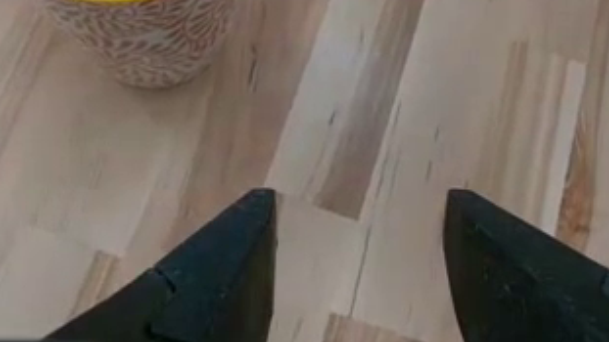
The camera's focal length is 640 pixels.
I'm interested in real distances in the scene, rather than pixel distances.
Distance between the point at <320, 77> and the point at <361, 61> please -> around 2.2 cm
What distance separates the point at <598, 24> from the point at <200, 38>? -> around 21.1 cm
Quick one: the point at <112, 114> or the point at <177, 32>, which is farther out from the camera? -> the point at <112, 114>
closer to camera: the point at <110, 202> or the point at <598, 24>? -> the point at <110, 202>
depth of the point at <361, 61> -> around 29.9 cm
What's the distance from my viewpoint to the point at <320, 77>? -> around 29.4 cm
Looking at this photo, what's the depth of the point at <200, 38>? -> around 23.0 cm
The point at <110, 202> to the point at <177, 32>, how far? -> around 9.2 cm
